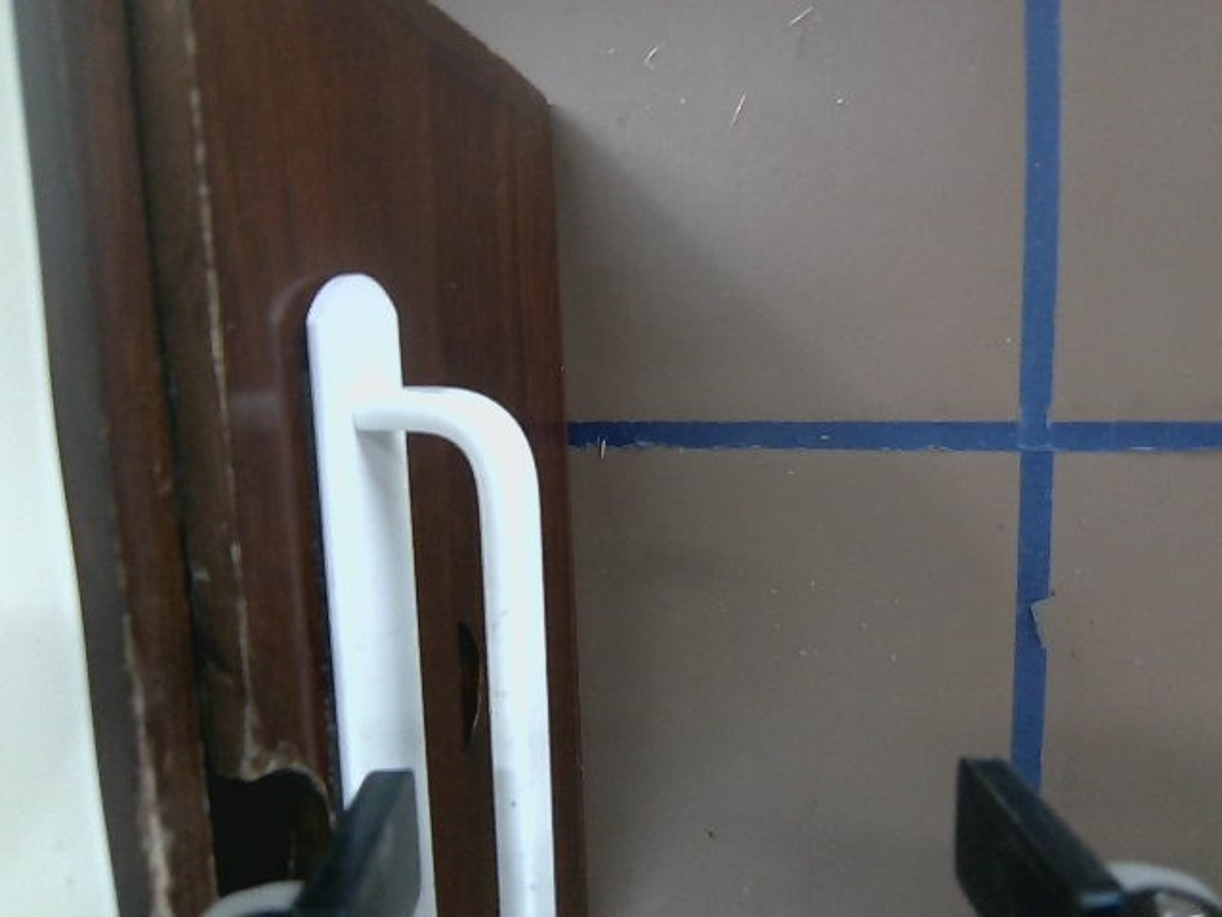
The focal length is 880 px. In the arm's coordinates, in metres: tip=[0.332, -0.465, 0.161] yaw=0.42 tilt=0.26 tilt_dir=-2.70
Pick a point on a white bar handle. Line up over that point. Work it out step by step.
White bar handle: pixel (363, 402)
Where the gripper would land: (765, 579)
Offset right in the picture: about -0.058 m
Offset up in the picture: about 0.070 m
Picture right, in the arm's axes = (cos(yaw), sin(yaw)) = (cos(0.42), sin(0.42)) = (0.913, 0.408)
Picture up, in the arm's axes = (-sin(yaw), cos(yaw)) = (-0.408, 0.913)
Move = offset right * picture right + offset up * picture up = -0.058 * (0.913, 0.408) + 0.070 * (-0.408, 0.913) = (-0.082, 0.040) m
Goal = tip + move = (0.332, -0.465) + (-0.082, 0.040) = (0.250, -0.425) m
Length of the move = sqrt((-0.082)^2 + 0.040^2) = 0.091 m
Already lined up (within 0.02 m)? 0.091 >= 0.02, so no
